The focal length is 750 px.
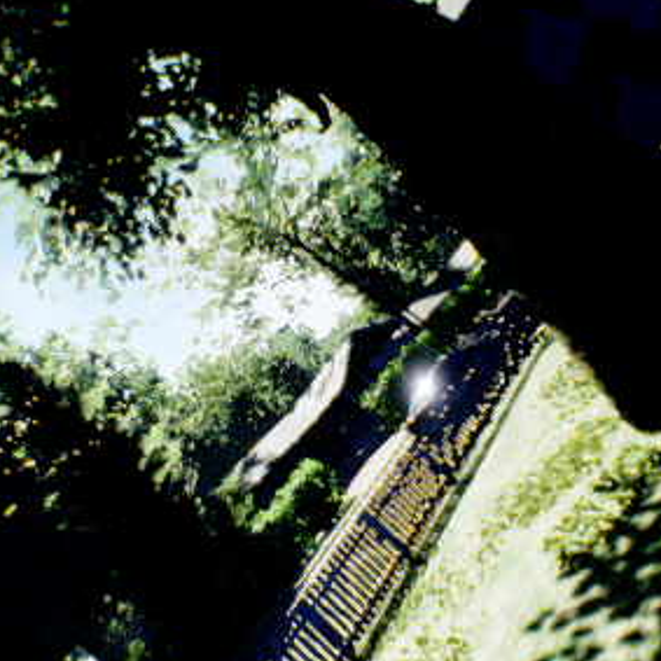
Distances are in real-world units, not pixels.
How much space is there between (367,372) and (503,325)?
41301 mm

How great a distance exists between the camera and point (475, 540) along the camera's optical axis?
450 inches

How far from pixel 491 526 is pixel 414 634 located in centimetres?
193

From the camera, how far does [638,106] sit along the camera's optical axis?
74.5ft

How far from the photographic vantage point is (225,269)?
74.9 meters

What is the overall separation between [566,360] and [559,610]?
9051mm

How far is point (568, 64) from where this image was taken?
75.7 feet

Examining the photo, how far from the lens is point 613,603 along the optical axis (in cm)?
629

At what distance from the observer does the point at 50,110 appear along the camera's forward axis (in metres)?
13.6

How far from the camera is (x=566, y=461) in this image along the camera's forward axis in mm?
10212

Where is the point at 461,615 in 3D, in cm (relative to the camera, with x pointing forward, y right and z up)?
(937, 160, -353)

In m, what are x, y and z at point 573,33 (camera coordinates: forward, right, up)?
(22.65, 7.19, 8.85)

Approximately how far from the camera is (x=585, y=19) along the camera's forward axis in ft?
73.3

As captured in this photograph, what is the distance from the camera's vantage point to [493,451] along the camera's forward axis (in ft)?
50.1

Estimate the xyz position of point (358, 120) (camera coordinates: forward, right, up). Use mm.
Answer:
(9079, 319, 2548)

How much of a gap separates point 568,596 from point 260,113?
16391 mm
